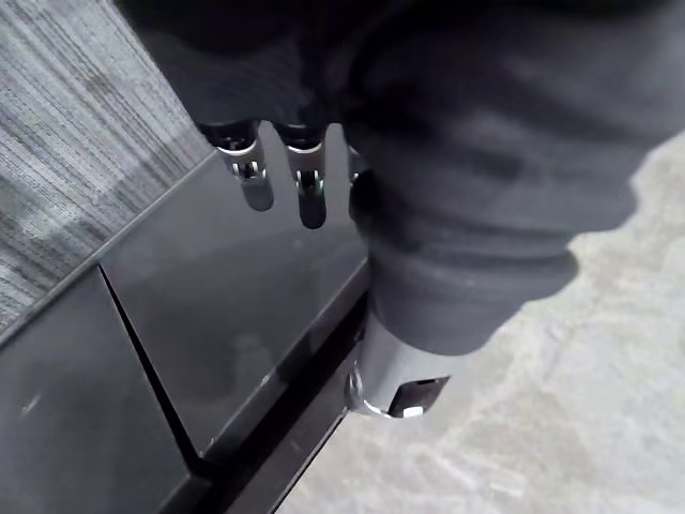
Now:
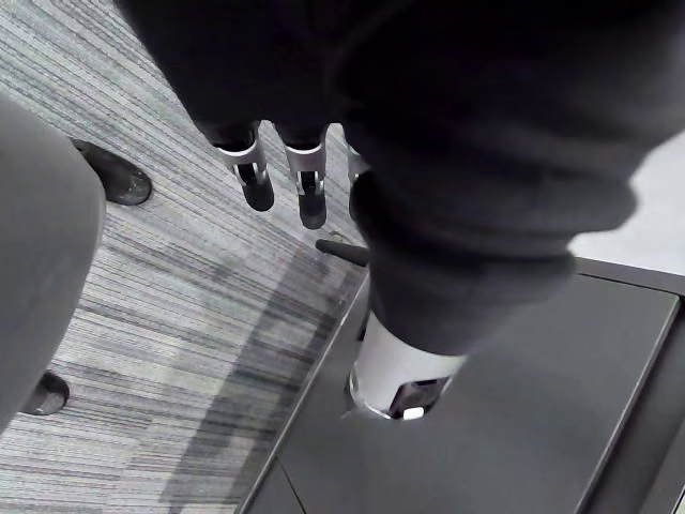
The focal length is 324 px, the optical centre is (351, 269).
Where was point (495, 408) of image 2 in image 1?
hidden
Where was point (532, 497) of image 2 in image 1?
hidden
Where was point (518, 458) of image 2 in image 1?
hidden
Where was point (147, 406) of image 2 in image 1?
out of view
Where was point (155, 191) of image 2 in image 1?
out of view
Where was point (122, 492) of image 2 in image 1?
out of view
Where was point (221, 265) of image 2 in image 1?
[102, 70]
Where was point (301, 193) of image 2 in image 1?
on the gripper
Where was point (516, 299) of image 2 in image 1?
on the gripper
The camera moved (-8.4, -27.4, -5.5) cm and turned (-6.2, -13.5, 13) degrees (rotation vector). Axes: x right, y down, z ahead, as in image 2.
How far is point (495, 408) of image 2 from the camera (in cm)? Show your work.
Same point in image 1: hidden, so can't triangulate
Depth ~ 28.1 cm
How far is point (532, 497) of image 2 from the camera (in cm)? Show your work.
Same point in image 1: hidden, so can't triangulate
Depth ~ 23.8 cm
